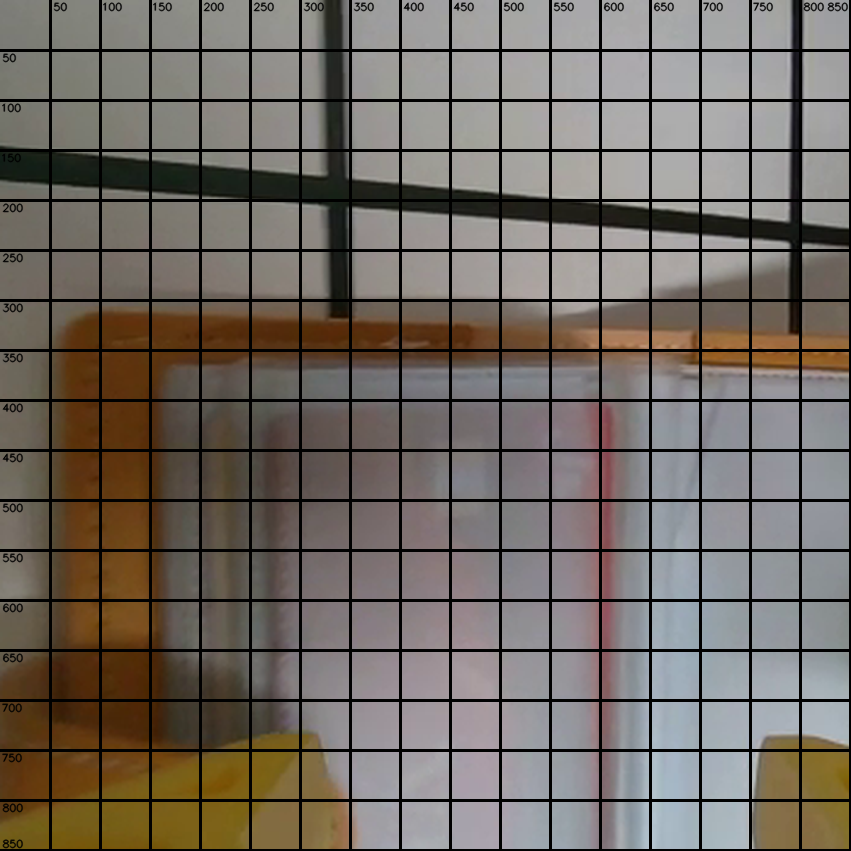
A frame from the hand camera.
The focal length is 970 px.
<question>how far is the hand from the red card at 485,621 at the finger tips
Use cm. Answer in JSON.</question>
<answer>{"answer_cm": 4.6}</answer>
